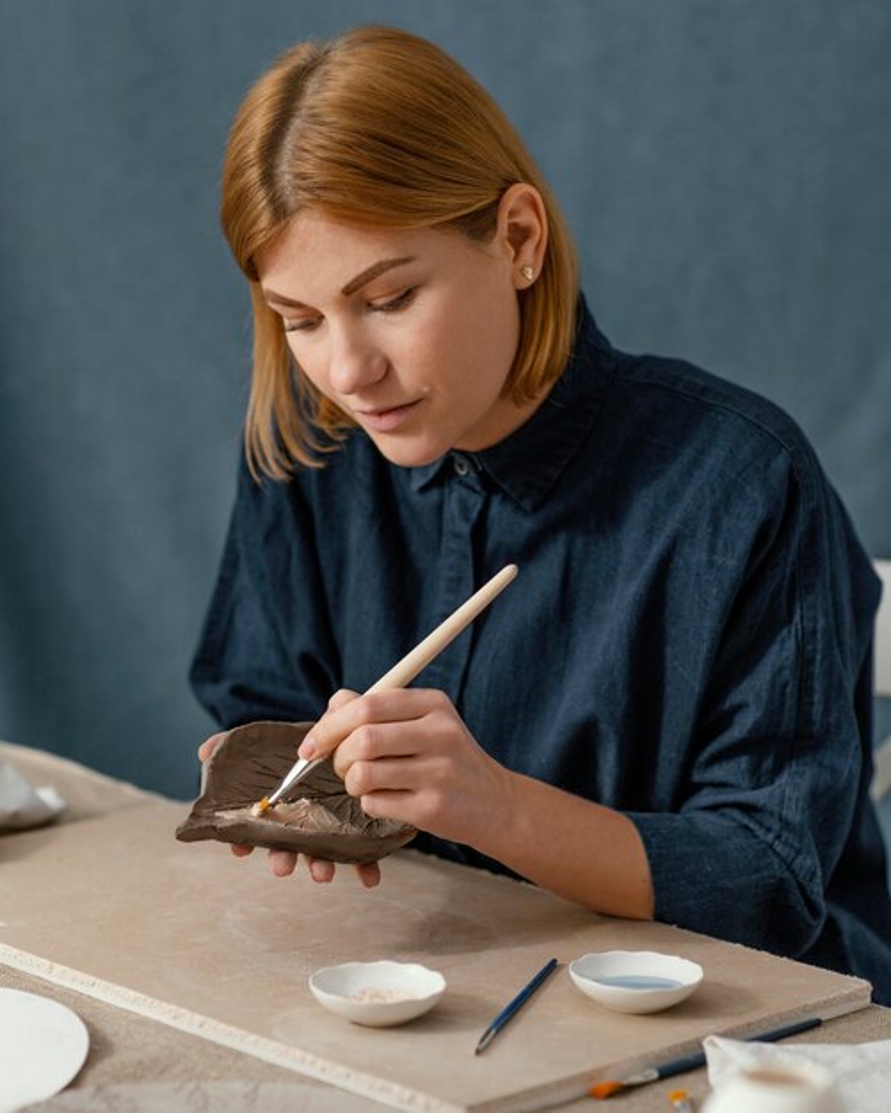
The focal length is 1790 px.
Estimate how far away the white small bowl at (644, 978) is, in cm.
115.1
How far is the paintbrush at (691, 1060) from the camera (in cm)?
103.3
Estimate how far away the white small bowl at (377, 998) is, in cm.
112.3
